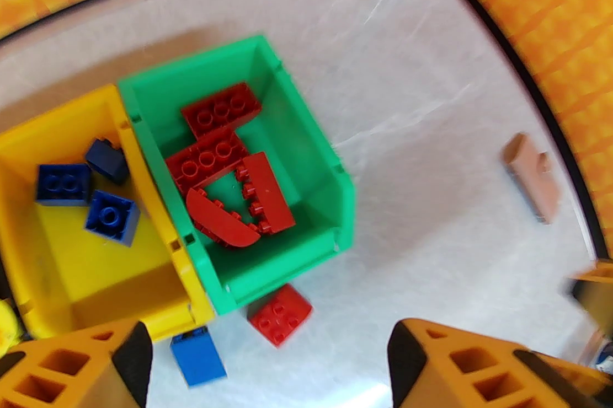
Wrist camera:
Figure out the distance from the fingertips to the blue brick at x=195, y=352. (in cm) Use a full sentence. Measured at the fingertips, my distance to the blue brick at x=195, y=352 is 18.3 cm.
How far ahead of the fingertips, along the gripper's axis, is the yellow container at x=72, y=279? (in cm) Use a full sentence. Moving straight along its axis, the tool tip reaches the level of the yellow container at x=72, y=279 after 13.0 cm.
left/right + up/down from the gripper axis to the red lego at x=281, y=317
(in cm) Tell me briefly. Shift 2.6 cm to the right and 15.6 cm down.
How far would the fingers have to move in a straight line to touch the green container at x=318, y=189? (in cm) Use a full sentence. The distance separating the green container at x=318, y=189 from the fingertips is 20.0 cm.
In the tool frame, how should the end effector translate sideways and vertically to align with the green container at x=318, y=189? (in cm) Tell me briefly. It's 5.7 cm to the right and 7.4 cm down.
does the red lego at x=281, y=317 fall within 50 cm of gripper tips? Yes.
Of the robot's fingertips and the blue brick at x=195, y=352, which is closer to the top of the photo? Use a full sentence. The robot's fingertips are nearer the top of the photo than the blue brick at x=195, y=352.
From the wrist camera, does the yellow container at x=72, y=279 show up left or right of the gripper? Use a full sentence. To grasp the yellow container at x=72, y=279, the jaws have to slide left.
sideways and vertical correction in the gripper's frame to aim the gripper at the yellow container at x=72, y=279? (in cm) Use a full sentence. Move the gripper 14.5 cm to the left and 13.2 cm down.
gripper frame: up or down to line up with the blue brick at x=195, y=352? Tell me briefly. It's down in the gripper's frame.
